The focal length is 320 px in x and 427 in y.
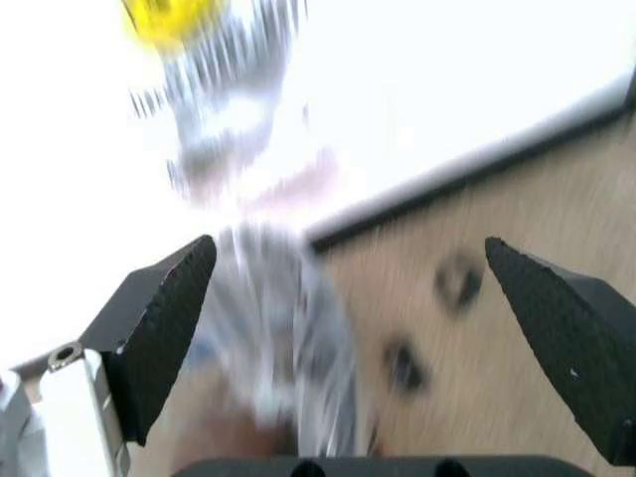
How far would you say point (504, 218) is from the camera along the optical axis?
486mm

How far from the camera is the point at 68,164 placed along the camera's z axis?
0.422m

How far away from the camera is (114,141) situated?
37.2 cm

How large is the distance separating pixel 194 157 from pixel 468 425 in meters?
0.398

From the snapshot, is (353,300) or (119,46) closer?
(119,46)

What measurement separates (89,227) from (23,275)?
0.155m

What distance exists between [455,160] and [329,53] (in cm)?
26.8

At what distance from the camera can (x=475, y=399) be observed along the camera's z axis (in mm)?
385

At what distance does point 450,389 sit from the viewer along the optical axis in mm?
401

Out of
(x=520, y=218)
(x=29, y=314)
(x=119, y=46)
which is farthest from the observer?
(x=29, y=314)

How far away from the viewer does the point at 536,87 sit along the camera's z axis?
0.423 metres

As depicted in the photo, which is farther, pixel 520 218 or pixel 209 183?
pixel 520 218

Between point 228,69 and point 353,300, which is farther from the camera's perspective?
point 353,300

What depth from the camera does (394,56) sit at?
386 millimetres

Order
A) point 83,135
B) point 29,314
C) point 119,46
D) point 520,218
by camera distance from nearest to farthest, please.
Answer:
point 119,46, point 83,135, point 520,218, point 29,314

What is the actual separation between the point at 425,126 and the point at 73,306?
2.101 ft

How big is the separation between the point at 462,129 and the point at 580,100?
0.529 ft

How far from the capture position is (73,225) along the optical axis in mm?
485

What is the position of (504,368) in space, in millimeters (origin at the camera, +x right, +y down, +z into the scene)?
(230, 116, 390)

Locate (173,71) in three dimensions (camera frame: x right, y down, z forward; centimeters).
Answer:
(-14.7, -13.2, 33.0)

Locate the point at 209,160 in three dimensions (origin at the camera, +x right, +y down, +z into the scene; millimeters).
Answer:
(-125, -71, 375)

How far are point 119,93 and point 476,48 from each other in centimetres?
41.3

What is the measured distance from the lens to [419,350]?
0.439m
